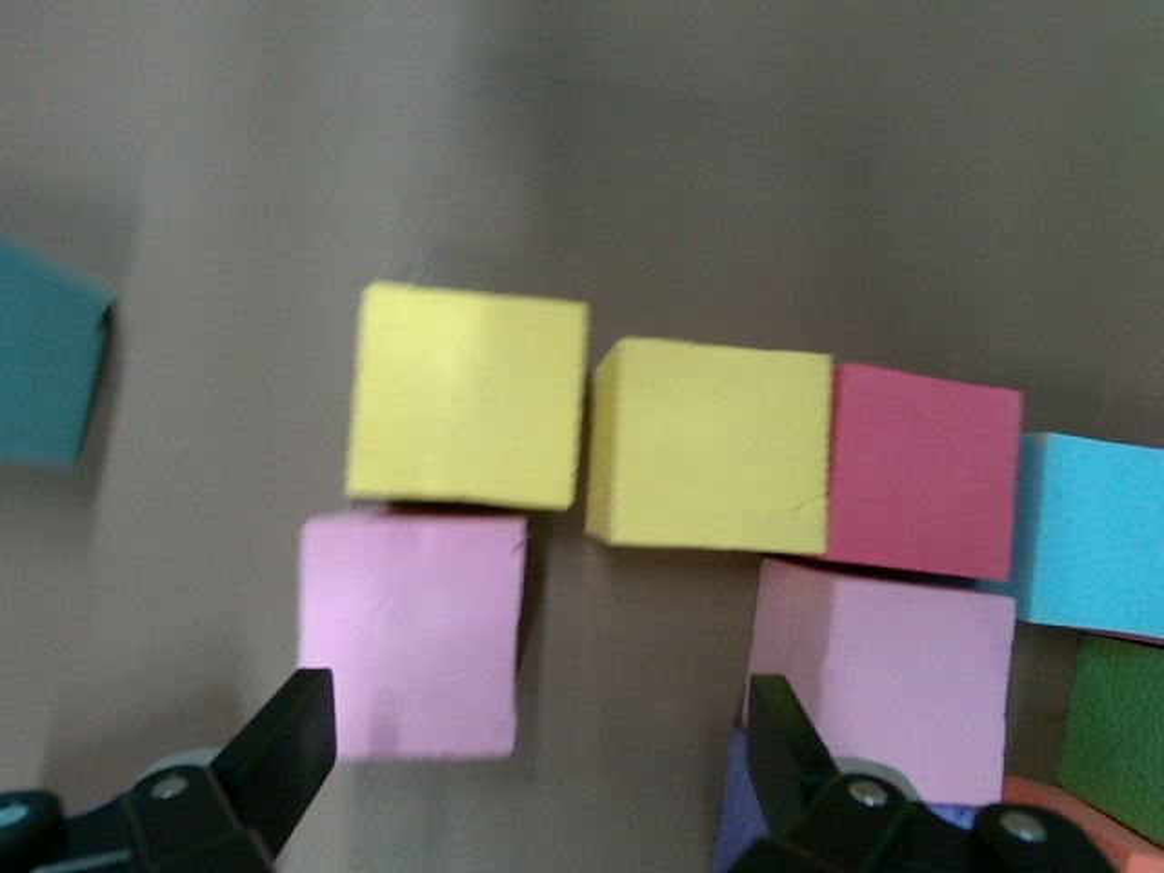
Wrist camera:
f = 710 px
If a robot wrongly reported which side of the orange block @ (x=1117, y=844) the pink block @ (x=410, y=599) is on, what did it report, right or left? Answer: right
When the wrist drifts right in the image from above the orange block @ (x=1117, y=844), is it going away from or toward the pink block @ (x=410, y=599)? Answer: away from
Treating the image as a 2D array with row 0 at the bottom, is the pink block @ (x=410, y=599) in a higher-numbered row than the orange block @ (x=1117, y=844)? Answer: yes
